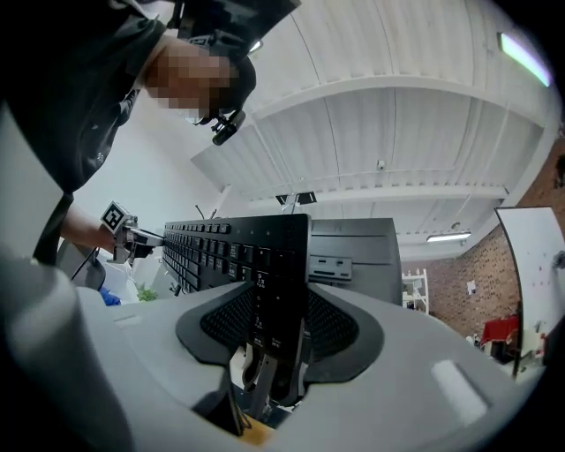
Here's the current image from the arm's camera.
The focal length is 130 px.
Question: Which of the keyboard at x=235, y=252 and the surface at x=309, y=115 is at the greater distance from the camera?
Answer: The farther one is the surface at x=309, y=115.

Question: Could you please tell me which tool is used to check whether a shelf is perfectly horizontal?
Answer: A spirit level

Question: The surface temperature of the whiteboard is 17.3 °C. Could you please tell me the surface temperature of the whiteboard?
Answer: 17.3 °C

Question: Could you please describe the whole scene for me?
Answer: A black keyboard is seen close up between the dark jaws of a gripper, with a person in dark clothing and a cap leaning in at the upper left. The room has a white ribbed ceiling with bright lights. On the right there are a brick wall and a whiteboard.

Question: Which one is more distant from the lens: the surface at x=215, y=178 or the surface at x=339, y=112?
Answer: The surface at x=215, y=178.

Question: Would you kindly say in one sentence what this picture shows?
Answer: It shows a wide-angle view past a gripper's dark jaws towards a black keyboard, with a person nearby in a room with a white ceiling.

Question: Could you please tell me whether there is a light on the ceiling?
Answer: Yes, there are lights on the ceiling.

